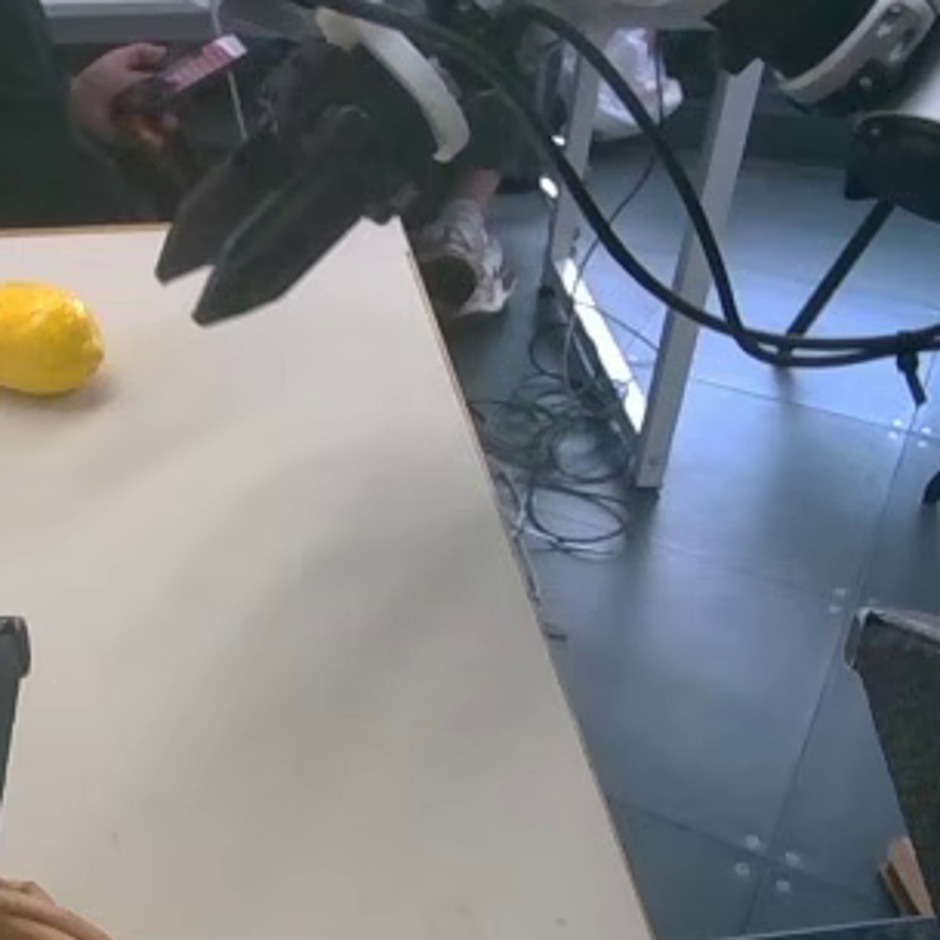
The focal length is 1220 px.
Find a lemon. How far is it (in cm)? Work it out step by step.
Pixel: (32, 337)
Edge pixels: (32, 285), (32, 392)
Size in the image = 392 - 285 = 107 px
Physical size ≈ 5.1 cm
Depth = focal length · physical size / size in the image = 1220 · 5.1 / 107 = 58.1 cm
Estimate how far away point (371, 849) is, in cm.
38.4
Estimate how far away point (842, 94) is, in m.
0.372
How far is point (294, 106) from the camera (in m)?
0.378
